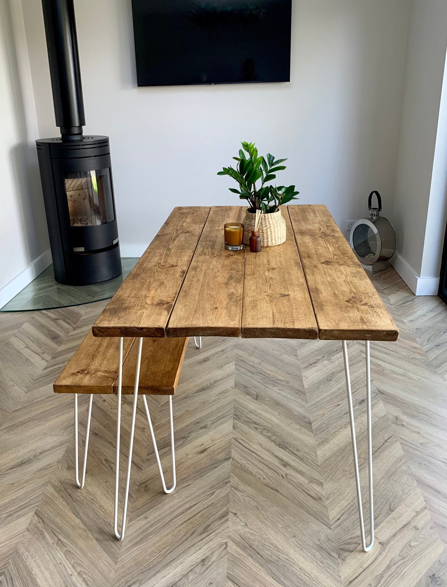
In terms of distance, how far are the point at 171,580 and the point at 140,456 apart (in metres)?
0.57

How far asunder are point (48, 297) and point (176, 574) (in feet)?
7.96

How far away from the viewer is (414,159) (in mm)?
3508

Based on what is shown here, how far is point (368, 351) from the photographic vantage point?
56.5 inches

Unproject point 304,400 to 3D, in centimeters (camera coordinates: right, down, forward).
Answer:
(37, 49, 230)

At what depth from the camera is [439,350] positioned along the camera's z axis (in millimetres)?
2717

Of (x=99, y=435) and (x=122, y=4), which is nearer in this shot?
(x=99, y=435)

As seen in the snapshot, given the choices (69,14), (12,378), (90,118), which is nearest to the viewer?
(12,378)

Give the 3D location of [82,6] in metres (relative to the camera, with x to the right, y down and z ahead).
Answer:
(-1.02, -2.08, 3.68)

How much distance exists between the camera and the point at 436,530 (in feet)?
5.31

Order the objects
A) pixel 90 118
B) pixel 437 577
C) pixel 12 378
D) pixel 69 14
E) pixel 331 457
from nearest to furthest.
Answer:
pixel 437 577, pixel 331 457, pixel 12 378, pixel 69 14, pixel 90 118

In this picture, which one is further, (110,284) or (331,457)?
(110,284)

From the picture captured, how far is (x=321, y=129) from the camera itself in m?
3.90

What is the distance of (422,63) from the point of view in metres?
3.35

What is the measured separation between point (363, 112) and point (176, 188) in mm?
1558

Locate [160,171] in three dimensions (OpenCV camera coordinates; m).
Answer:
(-0.51, -0.98, 4.07)

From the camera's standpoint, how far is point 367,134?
389cm

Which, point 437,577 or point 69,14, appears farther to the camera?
point 69,14

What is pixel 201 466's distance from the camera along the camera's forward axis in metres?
1.91

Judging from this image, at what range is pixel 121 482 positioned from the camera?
1.86m

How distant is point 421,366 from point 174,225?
1.42 m

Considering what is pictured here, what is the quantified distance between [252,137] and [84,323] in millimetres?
1955

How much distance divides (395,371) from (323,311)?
4.13 ft
